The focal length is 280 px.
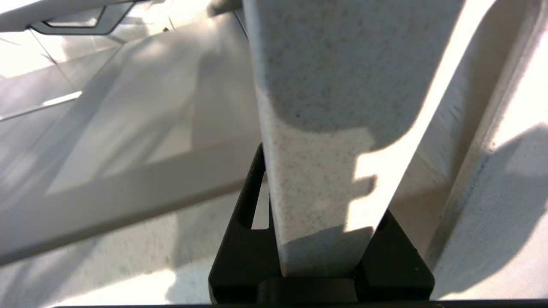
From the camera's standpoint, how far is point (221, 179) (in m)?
0.236

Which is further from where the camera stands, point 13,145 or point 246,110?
point 13,145

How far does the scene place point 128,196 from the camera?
9.65 inches

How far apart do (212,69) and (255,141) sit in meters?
0.230

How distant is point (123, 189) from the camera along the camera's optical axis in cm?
25.4

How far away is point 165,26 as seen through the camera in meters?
0.763

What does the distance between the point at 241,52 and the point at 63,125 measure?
29.9cm

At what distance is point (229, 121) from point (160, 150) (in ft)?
0.260

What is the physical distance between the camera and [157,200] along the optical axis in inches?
9.17

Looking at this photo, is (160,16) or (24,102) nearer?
(24,102)

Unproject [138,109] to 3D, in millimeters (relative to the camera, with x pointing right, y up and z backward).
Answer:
(-192, 63, -385)

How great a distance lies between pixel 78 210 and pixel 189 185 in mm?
105

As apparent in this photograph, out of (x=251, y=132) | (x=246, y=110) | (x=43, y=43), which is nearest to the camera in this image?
(x=251, y=132)

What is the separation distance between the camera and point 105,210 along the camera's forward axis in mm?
237

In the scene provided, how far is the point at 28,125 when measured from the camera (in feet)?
1.417

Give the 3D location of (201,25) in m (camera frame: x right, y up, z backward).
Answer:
(-0.190, 0.335, -0.710)

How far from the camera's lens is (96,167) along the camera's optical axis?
0.957 ft

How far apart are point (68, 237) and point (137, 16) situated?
711mm

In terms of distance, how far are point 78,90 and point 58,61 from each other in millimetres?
373

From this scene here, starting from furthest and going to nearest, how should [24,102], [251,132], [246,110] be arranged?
[24,102] > [246,110] > [251,132]

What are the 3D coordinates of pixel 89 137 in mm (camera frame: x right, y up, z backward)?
(-236, 21, -349)

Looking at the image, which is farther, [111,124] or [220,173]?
[111,124]

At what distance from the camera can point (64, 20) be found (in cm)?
62.9
